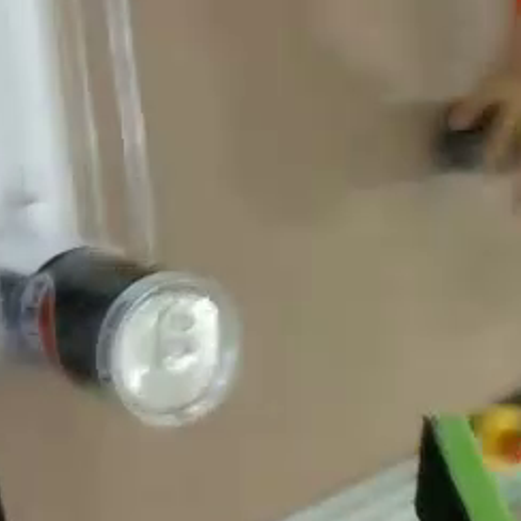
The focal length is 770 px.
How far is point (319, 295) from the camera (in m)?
0.51
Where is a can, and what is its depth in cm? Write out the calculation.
Position in the image: (148, 336)
Opposite edges: (82, 382), (148, 265)
Apparent span = sqrt((148 - 82)^2 + (382 - 265)^2) = 134 px
Physical span ≈ 4.9 cm
Depth = focal length * physical span / apparent span = 770 * 4.9 / 134 = 28.2 cm
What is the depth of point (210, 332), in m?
0.28
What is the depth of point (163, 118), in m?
0.43
